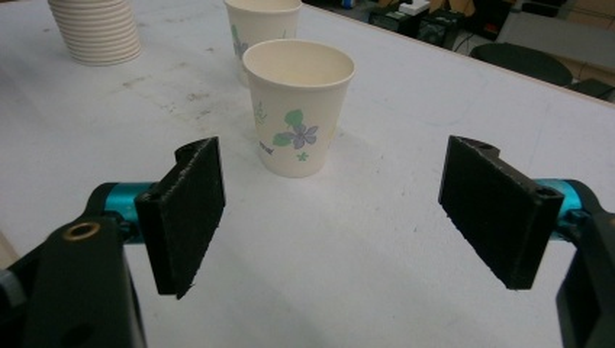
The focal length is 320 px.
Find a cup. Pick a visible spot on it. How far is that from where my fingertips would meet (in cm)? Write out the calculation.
Where the fingertips would meet: at (332, 192), depth ≈ 11.2 cm
Cup: at (299, 70), depth ≈ 23.5 cm
Forward = object depth - fingertip depth = 23.5 - 11.2 = 12.3 cm
Right of the fingertips ≈ -1.5 cm
Down from the fingertips ≈ -8.3 cm
Total distance = √(forward² + right² + down²) = √(12.3² + (-1.5)² + (-8.3)²) = 14.9 cm
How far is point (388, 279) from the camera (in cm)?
18.4
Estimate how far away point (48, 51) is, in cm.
35.3
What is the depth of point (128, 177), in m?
0.225
